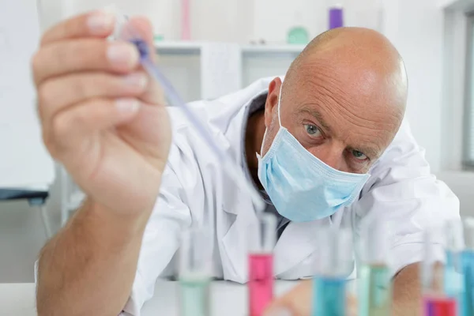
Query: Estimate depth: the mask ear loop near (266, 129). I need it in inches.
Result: It's roughly 39.0 in from the lens.
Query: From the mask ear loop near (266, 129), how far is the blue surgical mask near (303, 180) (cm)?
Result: Somewhere around 11.6 cm.
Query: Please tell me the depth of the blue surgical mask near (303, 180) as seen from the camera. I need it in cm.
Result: The blue surgical mask near (303, 180) sits about 90.2 cm away.
